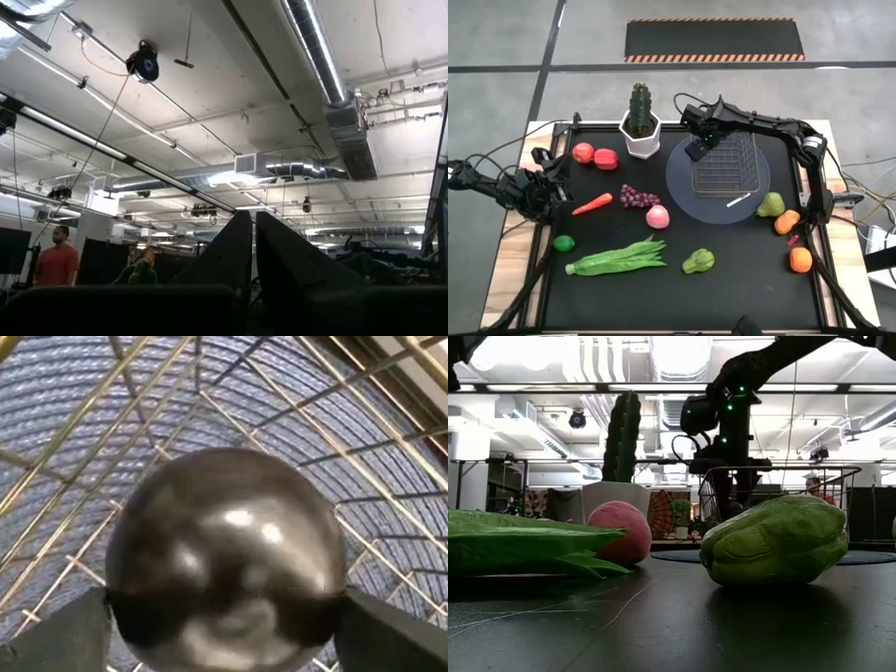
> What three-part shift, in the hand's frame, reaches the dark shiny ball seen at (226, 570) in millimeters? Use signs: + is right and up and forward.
-3, 18, -16
